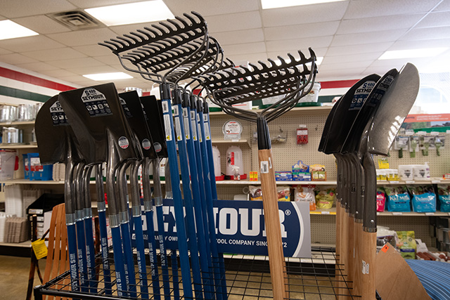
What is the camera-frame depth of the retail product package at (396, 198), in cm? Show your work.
Edge pixels: (397, 185), (397, 212)
Real size parallel to the image plane ≈ 29.0 cm
Apparent size = 212 - 185 = 27 px
Focal length ≈ 270 px
Distance = focal length * real size / apparent size = 270 * 29.0 / 27 = 290.0 cm
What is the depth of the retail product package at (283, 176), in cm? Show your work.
Edge pixels: (275, 176), (292, 176)
Real size parallel to the image plane ≈ 19.7 cm
Apparent size = 292 - 275 = 17 px
Distance = focal length * real size / apparent size = 270 * 19.7 / 17 = 312.9 cm
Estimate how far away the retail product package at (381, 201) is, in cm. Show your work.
Edge pixels: (381, 187), (381, 212)
Real size parallel to the image plane ≈ 27.1 cm
Apparent size = 212 - 187 = 25 px
Distance = focal length * real size / apparent size = 270 * 27.1 / 25 = 292.7 cm
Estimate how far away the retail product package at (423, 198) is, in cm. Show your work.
Edge pixels: (411, 198), (436, 198)
Real size parallel to the image plane ≈ 26.8 cm
Apparent size = 436 - 411 = 25 px
Distance = focal length * real size / apparent size = 270 * 26.8 / 25 = 289.4 cm
